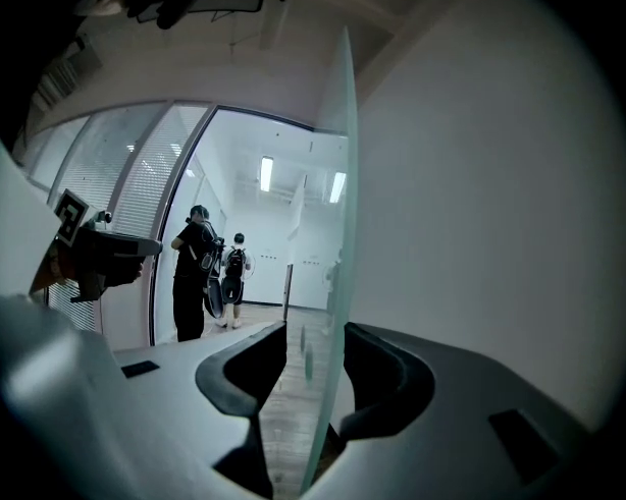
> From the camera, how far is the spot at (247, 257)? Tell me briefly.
About 2.54 m from the camera.
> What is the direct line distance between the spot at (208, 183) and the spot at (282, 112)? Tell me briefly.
Approximately 1.91 m.
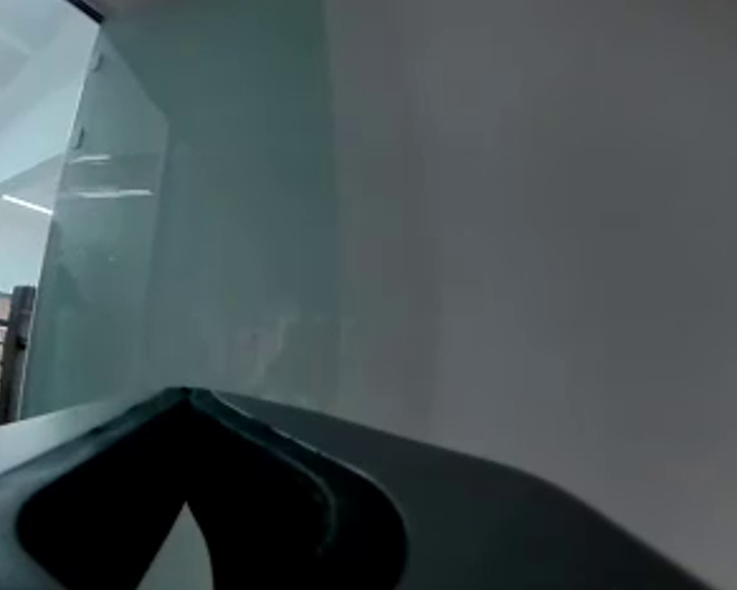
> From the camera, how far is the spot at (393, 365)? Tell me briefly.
About 0.88 m from the camera.
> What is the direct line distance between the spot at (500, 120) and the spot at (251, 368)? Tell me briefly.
Approximately 0.78 m.
